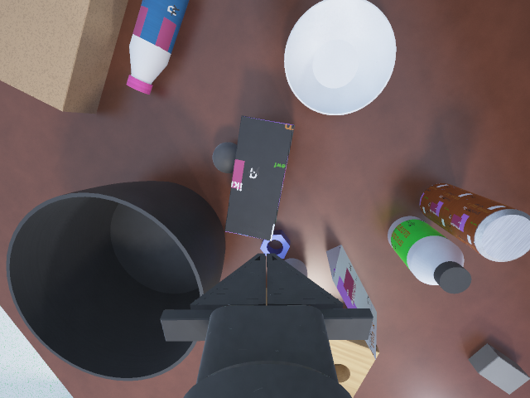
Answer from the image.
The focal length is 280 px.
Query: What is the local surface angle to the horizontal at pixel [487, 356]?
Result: 90 degrees.
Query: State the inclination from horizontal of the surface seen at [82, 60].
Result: 90 degrees.
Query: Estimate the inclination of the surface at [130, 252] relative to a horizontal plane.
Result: 0 degrees.
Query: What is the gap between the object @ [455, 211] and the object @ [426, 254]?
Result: 0.006 metres.
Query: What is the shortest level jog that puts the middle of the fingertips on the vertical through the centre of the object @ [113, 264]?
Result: 0.211 metres.
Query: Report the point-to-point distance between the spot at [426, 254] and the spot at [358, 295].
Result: 0.125 metres.
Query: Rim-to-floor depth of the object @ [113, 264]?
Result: 0.149 metres.
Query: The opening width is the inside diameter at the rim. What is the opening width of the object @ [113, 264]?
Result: 0.221 metres.
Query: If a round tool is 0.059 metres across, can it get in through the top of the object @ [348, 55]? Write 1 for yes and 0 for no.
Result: 1
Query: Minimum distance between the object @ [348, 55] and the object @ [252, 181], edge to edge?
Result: 0.027 metres.
